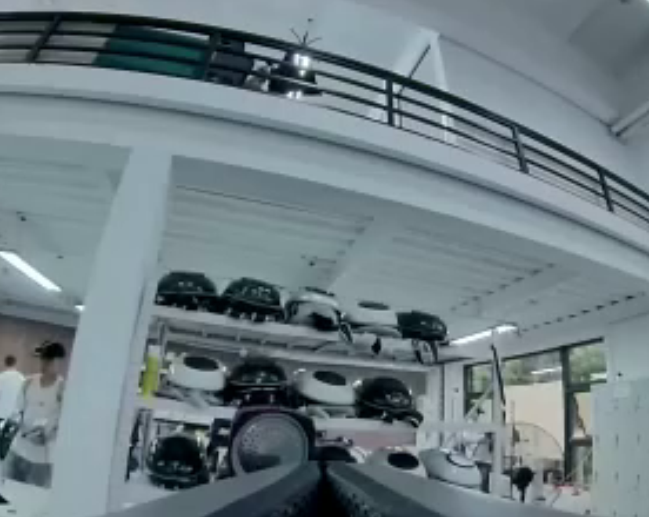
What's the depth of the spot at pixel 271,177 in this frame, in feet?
6.3 ft
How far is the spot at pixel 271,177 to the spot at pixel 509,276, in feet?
9.5 ft
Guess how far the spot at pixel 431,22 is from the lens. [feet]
11.2 ft
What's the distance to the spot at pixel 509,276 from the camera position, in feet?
11.9 ft
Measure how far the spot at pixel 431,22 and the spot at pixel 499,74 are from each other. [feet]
3.3 ft
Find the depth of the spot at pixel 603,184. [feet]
10.6 ft
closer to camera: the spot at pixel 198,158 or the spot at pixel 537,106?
the spot at pixel 198,158
